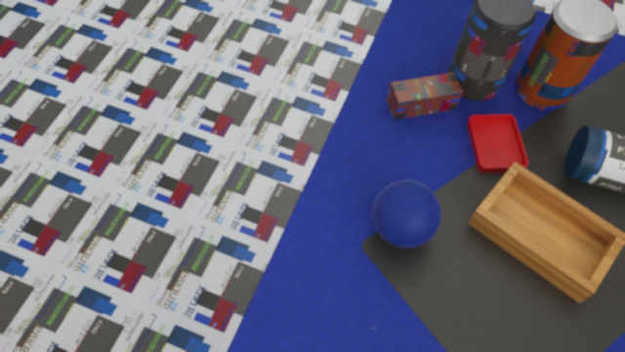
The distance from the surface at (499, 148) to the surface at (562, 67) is 107 mm.
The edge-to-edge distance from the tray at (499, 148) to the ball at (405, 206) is 87 mm.
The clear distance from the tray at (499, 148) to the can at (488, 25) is 25 mm.
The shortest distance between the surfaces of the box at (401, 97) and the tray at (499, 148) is 21 mm.
